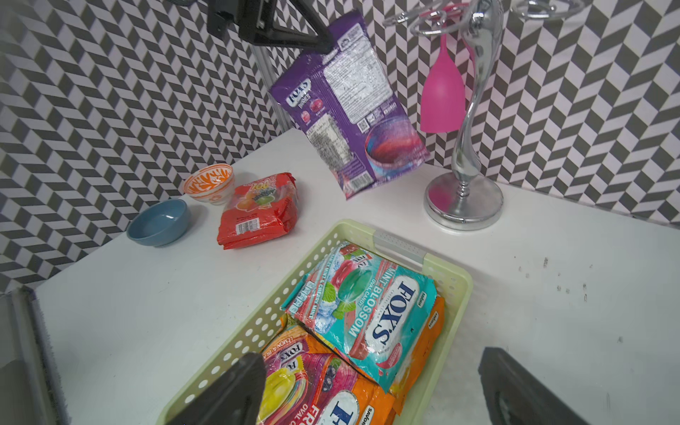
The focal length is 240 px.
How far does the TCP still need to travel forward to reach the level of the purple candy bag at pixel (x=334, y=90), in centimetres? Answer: 28.1 centimetres.
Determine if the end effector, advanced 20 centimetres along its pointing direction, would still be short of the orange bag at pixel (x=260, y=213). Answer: Yes.
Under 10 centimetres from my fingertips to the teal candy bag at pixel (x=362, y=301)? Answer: No.
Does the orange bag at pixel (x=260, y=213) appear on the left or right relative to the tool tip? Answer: Left.
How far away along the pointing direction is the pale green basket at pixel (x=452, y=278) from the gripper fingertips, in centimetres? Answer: 17.0 centimetres.
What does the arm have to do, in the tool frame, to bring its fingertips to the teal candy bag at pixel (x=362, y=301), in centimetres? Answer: Right: 0.5 centimetres / down: 12.6 centimetres / forward: 15.8 centimetres.
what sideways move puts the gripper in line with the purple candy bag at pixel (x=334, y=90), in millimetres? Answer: Left: 32 millimetres.
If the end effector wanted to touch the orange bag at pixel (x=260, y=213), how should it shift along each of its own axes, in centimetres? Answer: Left: 18.7 centimetres / down: 10.4 centimetres / forward: 35.1 centimetres.
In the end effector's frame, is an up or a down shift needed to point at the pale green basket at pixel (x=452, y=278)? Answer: Down.
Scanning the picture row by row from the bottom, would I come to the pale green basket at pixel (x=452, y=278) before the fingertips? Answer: No.
